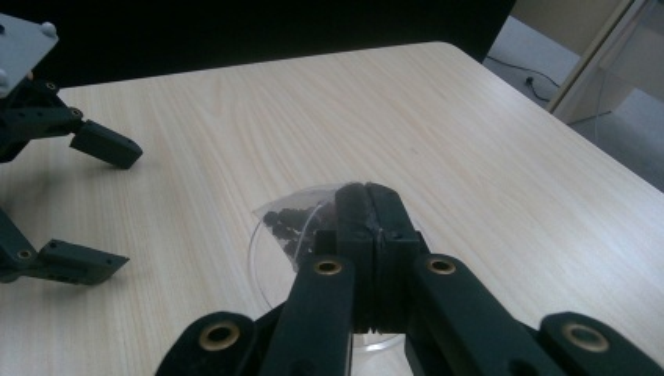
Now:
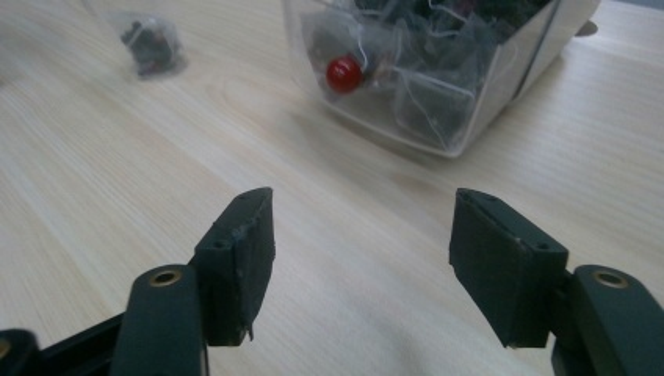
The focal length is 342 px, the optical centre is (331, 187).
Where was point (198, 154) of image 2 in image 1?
out of view
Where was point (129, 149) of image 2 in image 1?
out of view
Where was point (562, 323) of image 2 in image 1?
on the gripper
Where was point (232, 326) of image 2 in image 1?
on the gripper
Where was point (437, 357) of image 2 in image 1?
out of view
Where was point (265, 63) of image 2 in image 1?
out of view
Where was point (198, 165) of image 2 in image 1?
out of view
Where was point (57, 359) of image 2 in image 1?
on the gripper
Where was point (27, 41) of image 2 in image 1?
[176, 187]
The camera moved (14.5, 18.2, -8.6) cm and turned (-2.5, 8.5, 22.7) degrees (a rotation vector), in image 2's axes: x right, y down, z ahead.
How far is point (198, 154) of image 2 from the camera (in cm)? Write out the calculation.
Same point in image 1: out of view, so can't triangulate
Depth by eye: about 21.4 cm
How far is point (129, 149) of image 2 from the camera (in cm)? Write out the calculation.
Same point in image 1: out of view, so can't triangulate
Depth by eye: about 21.9 cm
